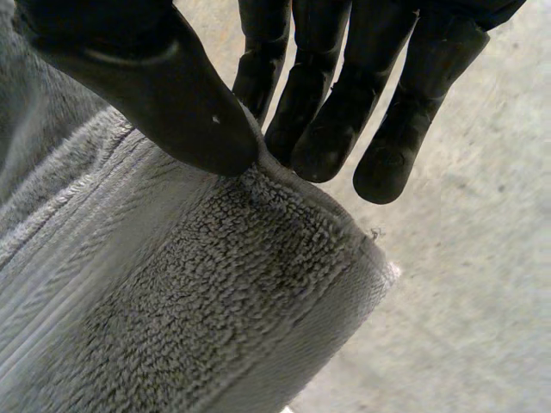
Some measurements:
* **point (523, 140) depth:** 62.3 centimeters
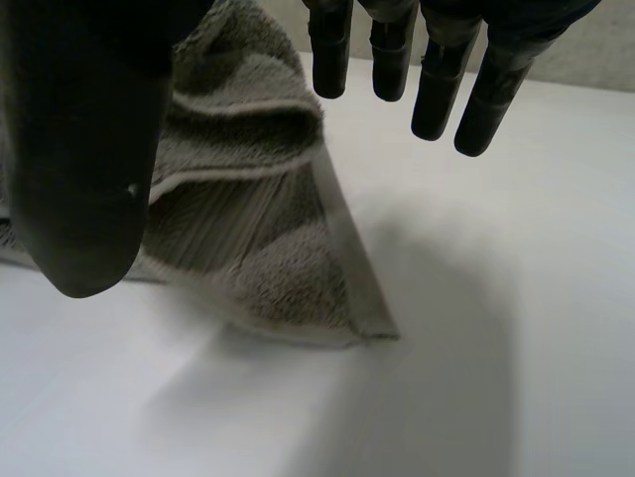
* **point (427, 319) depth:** 17.0 centimeters
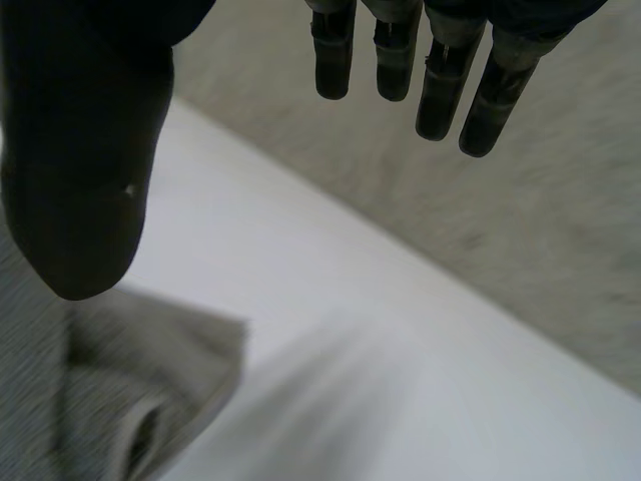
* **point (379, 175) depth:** 69.1 centimeters
